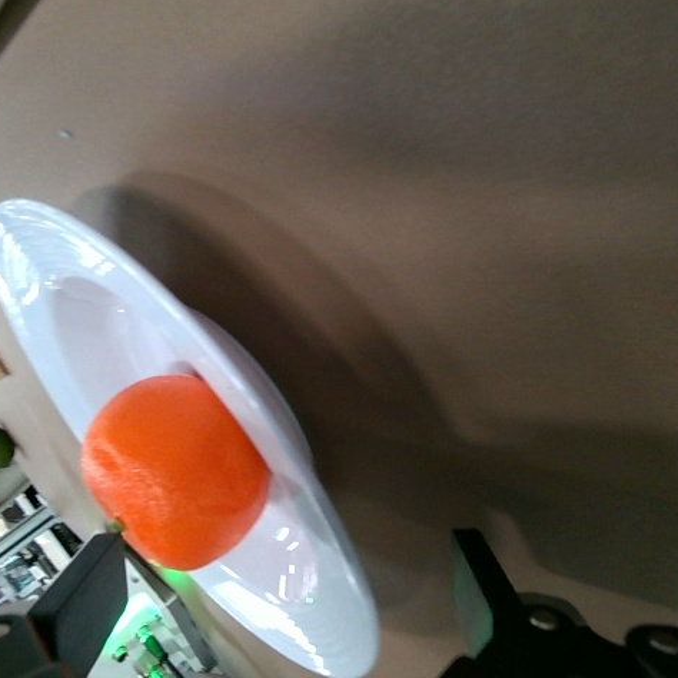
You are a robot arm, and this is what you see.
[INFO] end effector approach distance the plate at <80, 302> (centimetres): 7.2
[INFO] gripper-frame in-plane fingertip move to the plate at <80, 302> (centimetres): left: 9.0 / up: 6.6
